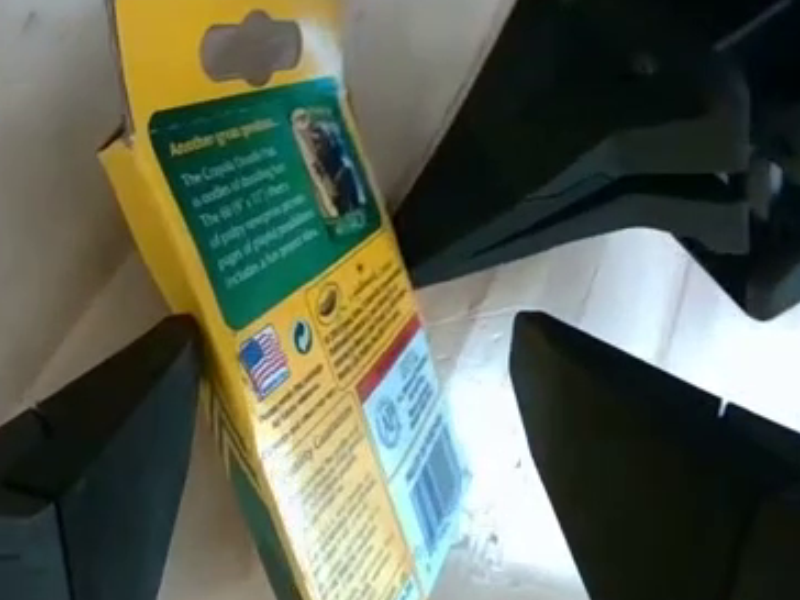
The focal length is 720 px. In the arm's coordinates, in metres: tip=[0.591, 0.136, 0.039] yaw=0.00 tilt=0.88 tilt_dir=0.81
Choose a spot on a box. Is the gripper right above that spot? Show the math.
Box: at (269, 284)
Spot straight below the gripper: (310, 363)
Offset right in the picture ≈ -0.010 m
Offset up in the picture ≈ 0.012 m
Picture right, in the arm's axes = (cos(yaw), sin(yaw)) = (cos(0.00), sin(0.00)) = (1.000, 0.000)
Picture up, in the arm's axes = (-sin(yaw), cos(yaw)) = (0.000, 1.000)
Move = offset right × picture right + offset up × picture up = -0.010 × (1.000, 0.000) + 0.012 × (0.000, 1.000) = (-0.010, 0.012) m
Target = tip + move = (0.591, 0.136) + (-0.010, 0.012) = (0.581, 0.148) m
Distance to move = √((-0.010)² + 0.012²) = 0.016 m
Lined up (within 0.02 m)? 0.016 < 0.02, so yes
